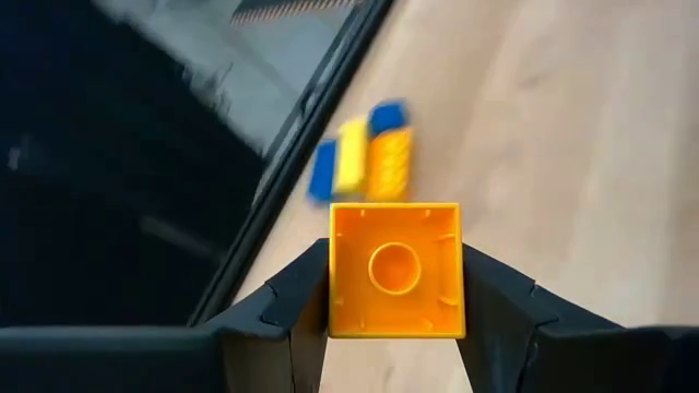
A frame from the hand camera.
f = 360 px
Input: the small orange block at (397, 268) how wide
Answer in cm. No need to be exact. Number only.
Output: 3
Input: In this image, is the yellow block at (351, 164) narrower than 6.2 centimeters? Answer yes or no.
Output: yes
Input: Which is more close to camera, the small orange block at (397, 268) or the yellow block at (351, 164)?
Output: small orange block
